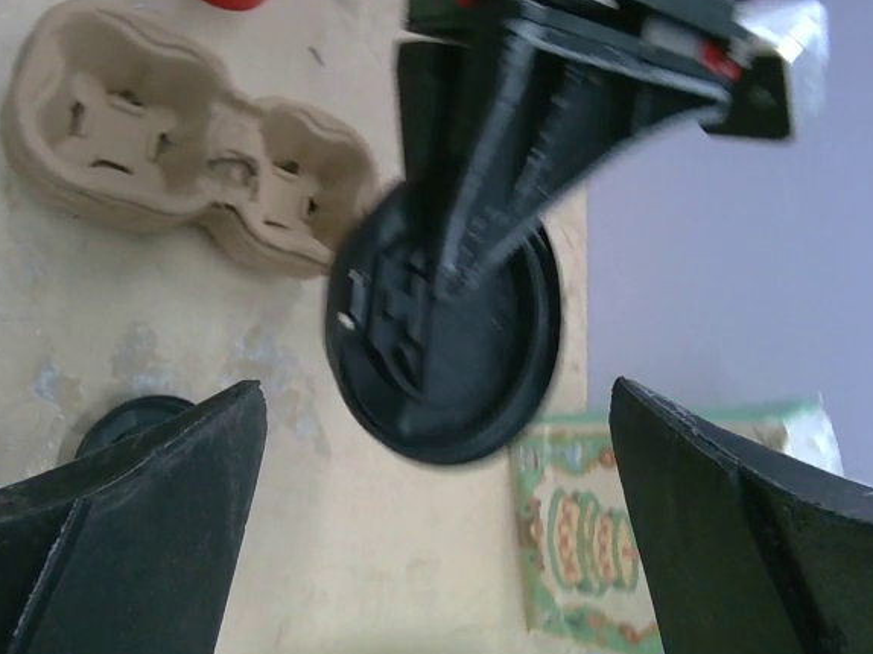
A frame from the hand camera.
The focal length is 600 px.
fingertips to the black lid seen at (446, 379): 4 centimetres
